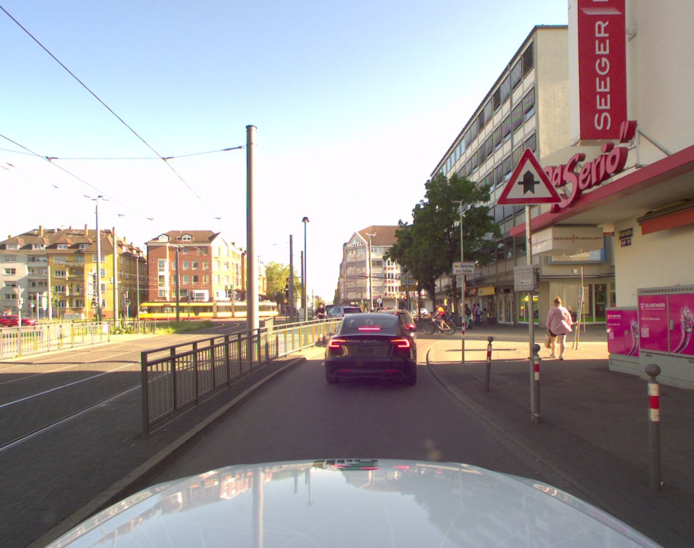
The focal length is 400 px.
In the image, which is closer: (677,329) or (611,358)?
(677,329)

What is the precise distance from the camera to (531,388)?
6.98m

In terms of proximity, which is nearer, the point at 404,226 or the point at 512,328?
the point at 512,328

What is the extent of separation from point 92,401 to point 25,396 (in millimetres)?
1547

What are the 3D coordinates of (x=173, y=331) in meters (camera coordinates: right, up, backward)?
(-11.18, -3.71, -25.36)

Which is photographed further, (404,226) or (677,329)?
(404,226)

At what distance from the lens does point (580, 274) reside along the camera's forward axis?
87.8 feet

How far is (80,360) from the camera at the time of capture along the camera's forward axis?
11.4 meters

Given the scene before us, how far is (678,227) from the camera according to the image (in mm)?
7653

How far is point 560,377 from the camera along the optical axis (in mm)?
7957

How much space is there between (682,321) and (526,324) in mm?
23364

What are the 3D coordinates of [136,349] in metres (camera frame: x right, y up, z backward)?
(-7.89, -2.80, -14.66)

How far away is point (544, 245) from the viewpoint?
9.75m

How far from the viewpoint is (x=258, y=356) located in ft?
29.9

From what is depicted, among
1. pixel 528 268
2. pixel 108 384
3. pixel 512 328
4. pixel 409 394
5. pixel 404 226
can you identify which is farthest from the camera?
pixel 404 226

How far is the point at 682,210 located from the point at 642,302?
5.70 feet

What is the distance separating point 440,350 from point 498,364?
355 cm

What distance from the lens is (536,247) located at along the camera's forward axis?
10.1m

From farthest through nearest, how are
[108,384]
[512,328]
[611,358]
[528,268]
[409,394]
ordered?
1. [528,268]
2. [512,328]
3. [611,358]
4. [108,384]
5. [409,394]

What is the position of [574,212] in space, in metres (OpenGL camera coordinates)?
(5.19, 1.36, -9.43)

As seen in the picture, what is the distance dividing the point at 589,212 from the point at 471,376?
4.11 m

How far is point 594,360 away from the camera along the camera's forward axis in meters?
10.3

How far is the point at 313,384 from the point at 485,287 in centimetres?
2739
